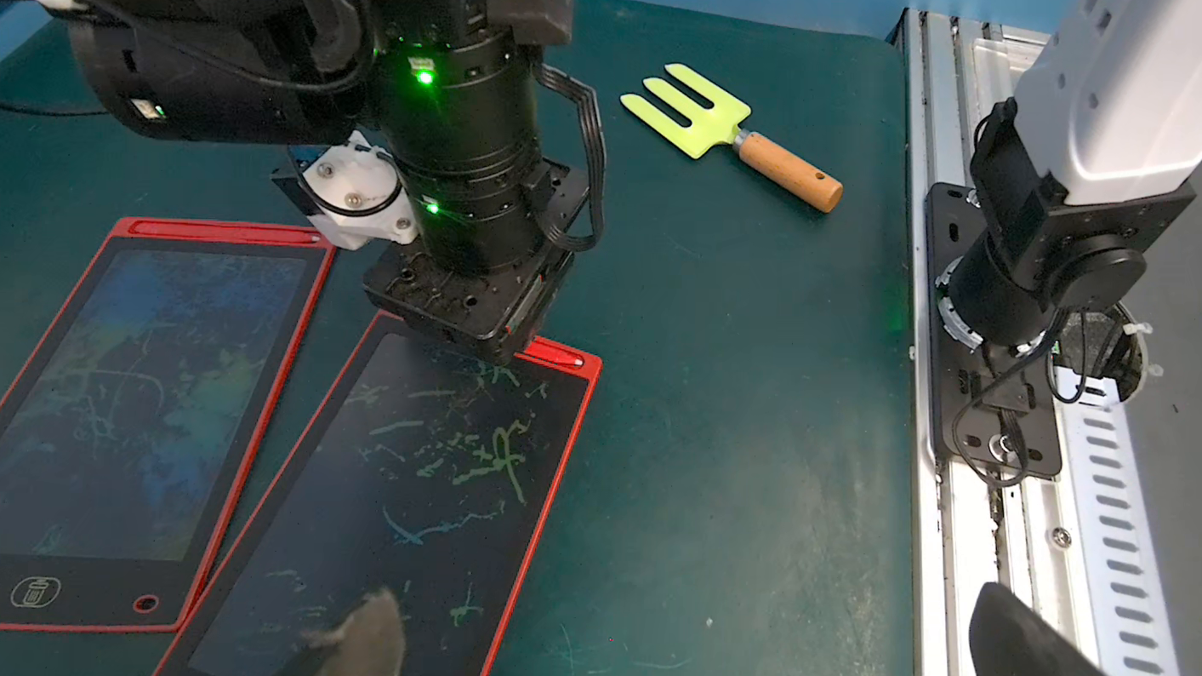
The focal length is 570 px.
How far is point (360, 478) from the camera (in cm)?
30.2
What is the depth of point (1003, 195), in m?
0.277
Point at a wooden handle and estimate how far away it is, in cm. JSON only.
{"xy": [766, 154], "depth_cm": 40.9}
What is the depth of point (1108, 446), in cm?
34.0
